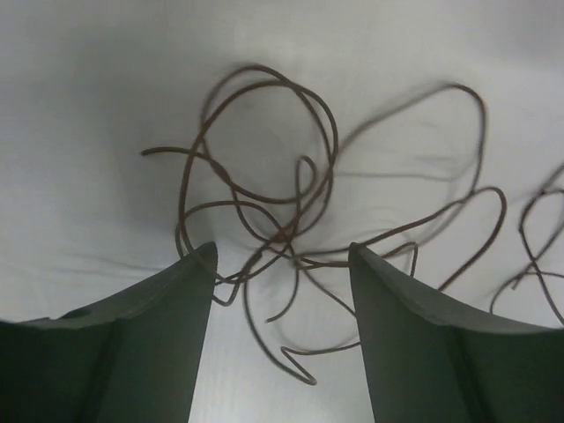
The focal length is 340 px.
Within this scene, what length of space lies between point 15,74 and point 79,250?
0.065 m

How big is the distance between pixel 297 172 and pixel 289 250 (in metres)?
0.039

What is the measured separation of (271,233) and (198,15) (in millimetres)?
88

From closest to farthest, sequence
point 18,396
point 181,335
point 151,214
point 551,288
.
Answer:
point 18,396 < point 181,335 < point 151,214 < point 551,288

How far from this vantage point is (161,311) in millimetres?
86

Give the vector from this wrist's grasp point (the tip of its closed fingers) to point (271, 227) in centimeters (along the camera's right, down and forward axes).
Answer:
(-0.4, -1.2, 0.4)

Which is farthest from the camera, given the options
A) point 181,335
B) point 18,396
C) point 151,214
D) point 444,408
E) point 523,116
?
point 523,116

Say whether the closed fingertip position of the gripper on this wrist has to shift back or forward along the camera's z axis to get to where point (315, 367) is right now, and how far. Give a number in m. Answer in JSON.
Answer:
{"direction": "forward", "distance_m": 0.063}

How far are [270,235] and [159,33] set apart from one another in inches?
3.48

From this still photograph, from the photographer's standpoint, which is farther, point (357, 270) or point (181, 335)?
point (357, 270)

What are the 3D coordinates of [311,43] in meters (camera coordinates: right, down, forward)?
(0.010, -0.061, 0.120)

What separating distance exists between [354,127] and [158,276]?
9.4 centimetres

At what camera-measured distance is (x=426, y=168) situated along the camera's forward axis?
0.160 metres

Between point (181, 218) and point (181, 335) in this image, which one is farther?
point (181, 218)

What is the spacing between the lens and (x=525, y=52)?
0.474 feet

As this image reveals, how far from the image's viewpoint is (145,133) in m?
0.120

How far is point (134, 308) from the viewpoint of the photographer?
0.080m

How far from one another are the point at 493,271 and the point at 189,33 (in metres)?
0.213

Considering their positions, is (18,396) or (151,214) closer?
(18,396)

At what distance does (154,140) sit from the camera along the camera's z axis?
122 mm

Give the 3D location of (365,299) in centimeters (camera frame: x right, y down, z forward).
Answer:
(2.9, 3.0, 12.3)

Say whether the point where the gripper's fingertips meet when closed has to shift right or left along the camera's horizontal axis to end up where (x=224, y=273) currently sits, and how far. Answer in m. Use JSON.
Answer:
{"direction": "left", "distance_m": 0.026}

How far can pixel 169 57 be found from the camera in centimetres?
11.1

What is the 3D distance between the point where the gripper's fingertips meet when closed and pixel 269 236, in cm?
1.1

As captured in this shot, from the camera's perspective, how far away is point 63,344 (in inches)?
1.92

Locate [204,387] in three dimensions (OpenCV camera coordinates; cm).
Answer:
(-4.4, 9.7, 19.3)

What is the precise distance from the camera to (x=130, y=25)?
10.4 cm
